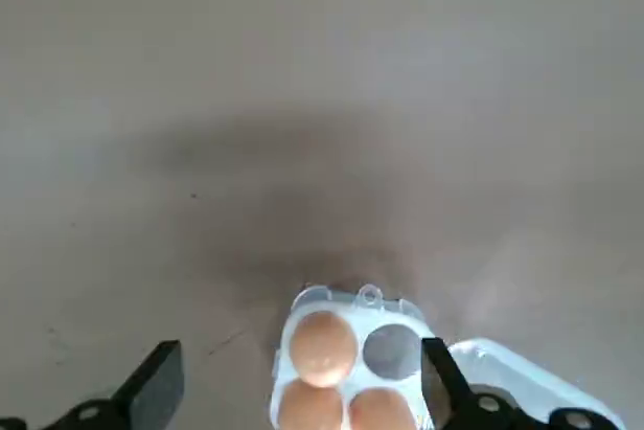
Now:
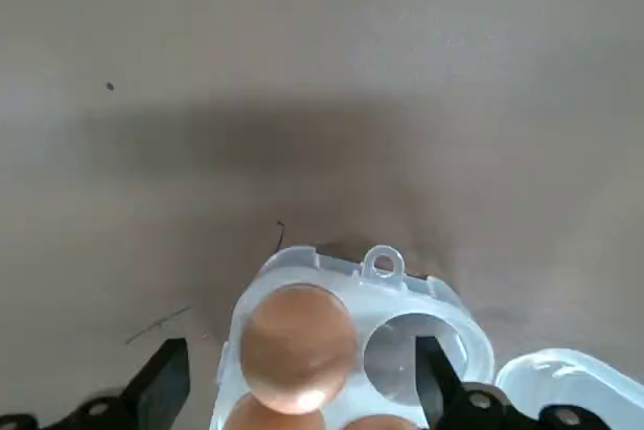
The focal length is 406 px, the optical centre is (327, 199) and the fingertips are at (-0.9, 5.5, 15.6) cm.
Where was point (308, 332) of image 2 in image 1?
[327, 340]
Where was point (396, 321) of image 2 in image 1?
[380, 330]
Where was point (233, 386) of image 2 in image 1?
[287, 375]
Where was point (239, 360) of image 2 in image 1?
[290, 359]
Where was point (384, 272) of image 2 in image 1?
[370, 300]
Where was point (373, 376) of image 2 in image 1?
[370, 364]
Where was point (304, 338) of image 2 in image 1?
[326, 343]
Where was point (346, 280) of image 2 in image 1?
[348, 307]
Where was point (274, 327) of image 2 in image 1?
[308, 339]
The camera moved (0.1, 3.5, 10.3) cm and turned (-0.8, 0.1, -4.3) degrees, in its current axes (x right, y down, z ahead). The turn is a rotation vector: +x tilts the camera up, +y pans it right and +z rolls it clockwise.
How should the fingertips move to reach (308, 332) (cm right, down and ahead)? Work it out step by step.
Match in image 1: (327, 340)
Lens distortion: small
With the camera's turn undone = (327, 340) rotated by (0.8, -0.1, 4.3) degrees = (316, 333)
Shift in x = 316 − 308 = 8 px, too small to triangulate
Depth ≈ 13.9 cm
Right of the camera = (x − centre x) × depth ÷ focal length = (308 − 327) × 13.9 ÷ 406 = -0.7 cm
Down from the camera = (y − centre y) × depth ÷ focal length = (332 − 199) × 13.9 ÷ 406 = 4.6 cm
From the fingertips = (right, down, depth) − fingertips = (-0.7, 4.6, 13.9) − (-0.9, 5.5, 15.6) = (0.2, -0.9, -1.7) cm
Between the fingers? maybe
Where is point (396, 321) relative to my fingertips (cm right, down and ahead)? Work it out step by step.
Match in image 1: (380, 330)
Lens distortion: small, but there's too little parallax to triangulate reliably
Depth ≈ 16.9 cm
Right of the camera = (x − centre x) × depth ÷ focal length = (396 − 327) × 16.9 ÷ 406 = 2.9 cm
Down from the camera = (y − centre y) × depth ÷ focal length = (321 − 199) × 16.9 ÷ 406 = 5.1 cm
From the fingertips = (right, down, depth) − fingertips = (2.9, 5.1, 16.9) − (-0.9, 5.5, 15.6) = (3.8, -0.4, 1.3) cm
Between the fingers? maybe
